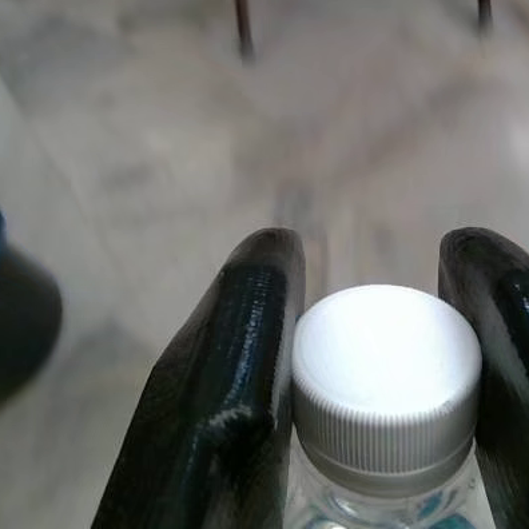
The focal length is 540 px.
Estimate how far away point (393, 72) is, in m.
0.937
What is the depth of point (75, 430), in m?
0.808
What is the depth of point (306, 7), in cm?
102.1
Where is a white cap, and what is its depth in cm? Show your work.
Location: (385, 356)
Endpoints: (387, 285), (387, 496)
Span in pixels = 496 - 285 = 211 px
Real span ≈ 3.0 cm
Depth = focal length · real span / span in pixels = 540 · 3.0 / 211 = 7.7 cm
